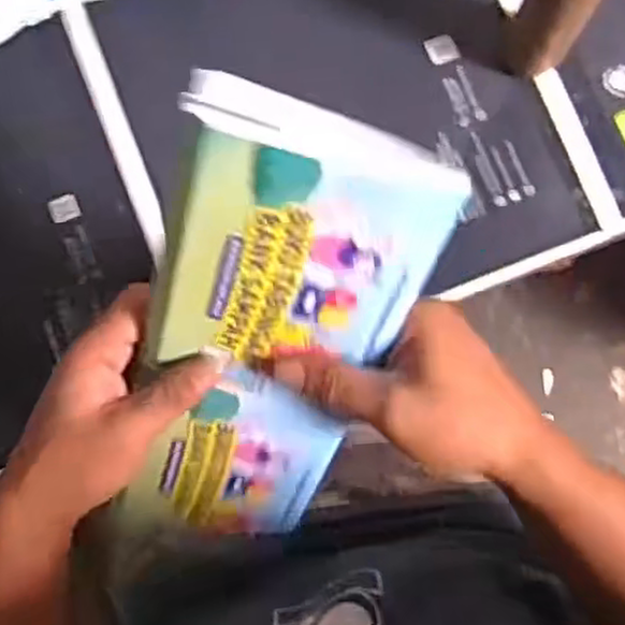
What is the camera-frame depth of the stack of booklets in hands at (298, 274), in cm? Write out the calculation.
Opposite edges: (339, 113), (184, 529)
Real span across the view ≈ 22.6 cm
Apparent span = sqrt((339 - 184)^2 + (529 - 113)^2) = 444 px
Focal length ≈ 790 px
Depth = focal length * real span / apparent span = 790 * 22.6 / 444 = 40.2 cm
